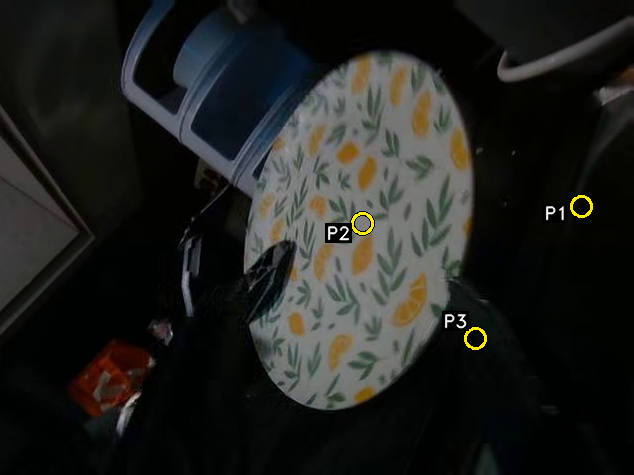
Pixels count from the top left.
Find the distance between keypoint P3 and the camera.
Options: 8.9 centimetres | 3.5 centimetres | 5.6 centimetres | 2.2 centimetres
8.9 centimetres
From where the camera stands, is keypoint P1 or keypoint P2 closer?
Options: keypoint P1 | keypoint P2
keypoint P2
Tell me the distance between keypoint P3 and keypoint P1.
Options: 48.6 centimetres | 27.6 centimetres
27.6 centimetres
